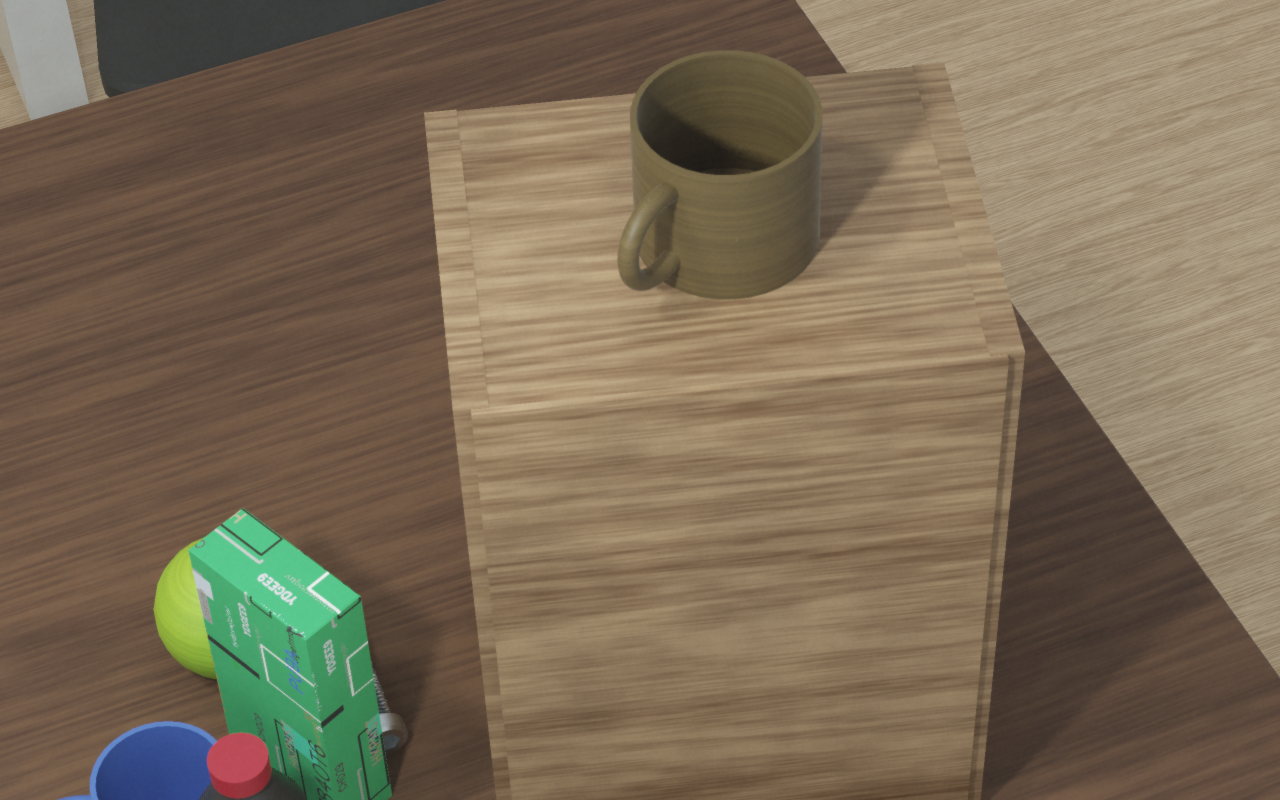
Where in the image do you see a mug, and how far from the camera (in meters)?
(723, 213), 1.323 meters

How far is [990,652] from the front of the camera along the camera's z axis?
1500mm

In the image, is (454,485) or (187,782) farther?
(454,485)

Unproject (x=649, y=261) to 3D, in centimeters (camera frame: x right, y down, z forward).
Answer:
(0.4, -6.5, 137.3)

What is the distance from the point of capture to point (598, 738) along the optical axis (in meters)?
1.510

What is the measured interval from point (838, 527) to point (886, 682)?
0.131m

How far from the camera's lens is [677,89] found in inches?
54.01

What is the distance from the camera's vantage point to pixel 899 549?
1425 millimetres

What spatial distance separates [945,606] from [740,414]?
18.8 cm

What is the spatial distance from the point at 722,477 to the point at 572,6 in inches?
30.32

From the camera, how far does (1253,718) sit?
1.640 metres

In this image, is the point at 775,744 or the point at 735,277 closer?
the point at 735,277

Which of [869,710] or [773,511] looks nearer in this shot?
[773,511]

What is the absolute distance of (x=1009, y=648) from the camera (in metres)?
1.678

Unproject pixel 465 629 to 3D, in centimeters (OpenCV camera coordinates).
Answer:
(-10.1, 13.2, 169.8)

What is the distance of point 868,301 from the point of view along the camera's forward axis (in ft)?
4.464

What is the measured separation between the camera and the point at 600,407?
4.348 ft

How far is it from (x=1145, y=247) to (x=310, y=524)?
4.607 ft
